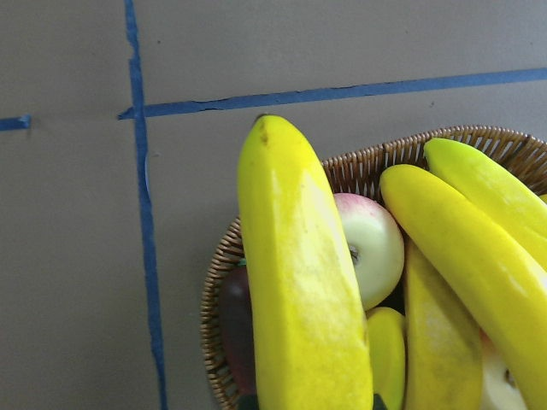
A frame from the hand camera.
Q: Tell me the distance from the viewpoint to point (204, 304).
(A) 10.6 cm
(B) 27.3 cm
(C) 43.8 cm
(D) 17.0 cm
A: (B) 27.3 cm
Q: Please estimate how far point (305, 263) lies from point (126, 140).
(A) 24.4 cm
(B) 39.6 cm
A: (A) 24.4 cm
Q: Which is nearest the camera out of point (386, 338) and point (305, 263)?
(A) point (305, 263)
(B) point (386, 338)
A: (A) point (305, 263)
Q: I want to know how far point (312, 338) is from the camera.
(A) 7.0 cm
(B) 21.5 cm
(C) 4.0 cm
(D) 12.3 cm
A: (D) 12.3 cm
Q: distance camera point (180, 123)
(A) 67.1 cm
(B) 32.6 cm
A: (B) 32.6 cm
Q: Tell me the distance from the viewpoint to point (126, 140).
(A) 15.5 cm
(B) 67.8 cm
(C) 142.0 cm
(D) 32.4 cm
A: (D) 32.4 cm
